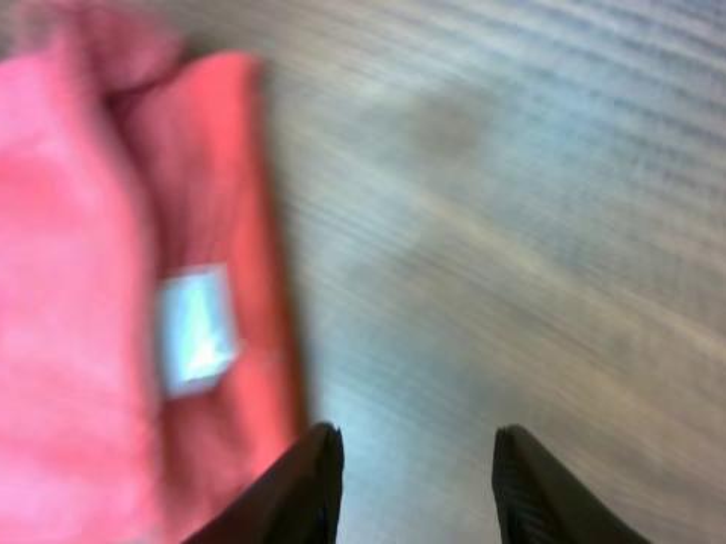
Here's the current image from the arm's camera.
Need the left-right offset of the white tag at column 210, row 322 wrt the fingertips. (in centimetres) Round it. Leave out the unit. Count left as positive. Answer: 7
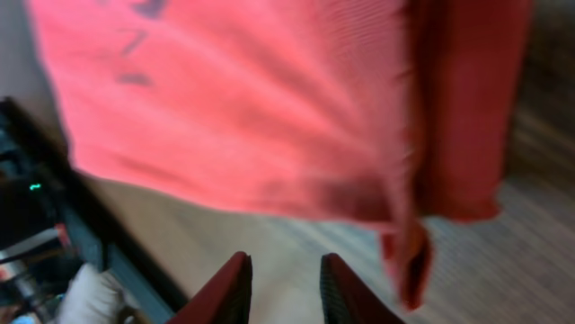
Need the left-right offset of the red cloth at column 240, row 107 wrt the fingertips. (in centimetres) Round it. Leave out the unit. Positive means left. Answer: 2
